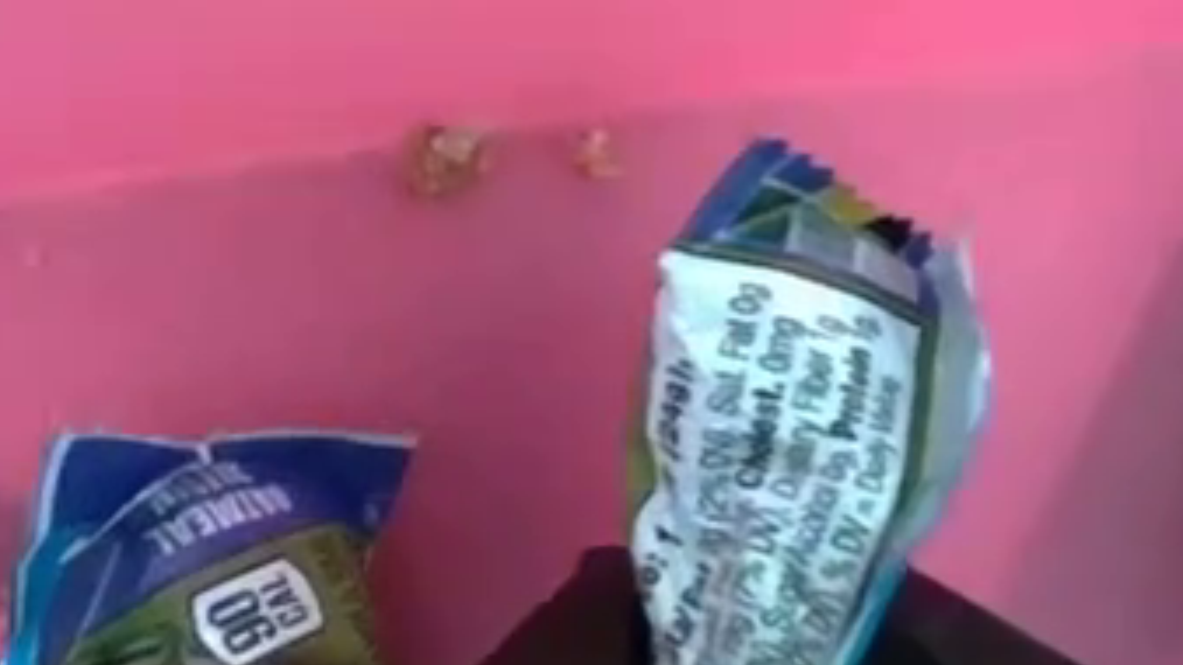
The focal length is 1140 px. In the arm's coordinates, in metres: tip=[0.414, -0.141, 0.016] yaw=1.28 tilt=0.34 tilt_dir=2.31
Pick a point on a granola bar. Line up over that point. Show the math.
Granola bar: at (775, 533)
Spot straight below the gripper: (740, 591)
Offset right in the picture ~ -0.005 m (measured parallel to the ground, though from here the point appears right of the landing spot)
Offset up in the picture ~ 0.011 m
Picture right, in the arm's axes = (cos(yaw), sin(yaw)) = (cos(1.28), sin(1.28)) = (0.287, 0.958)
Picture up, in the arm's axes = (-sin(yaw), cos(yaw)) = (-0.958, 0.287)
Move = offset right * picture right + offset up * picture up = -0.005 * (0.287, 0.958) + 0.011 * (-0.958, 0.287) = (-0.012, -0.002) m
Goal = tip + move = (0.414, -0.141) + (-0.012, -0.002) = (0.402, -0.143) m
Distance to move = sqrt((-0.012)**2 + (-0.002)**2) = 0.012 m
Lined up before moving (within 0.02 m)? 0.012 < 0.02, so yes
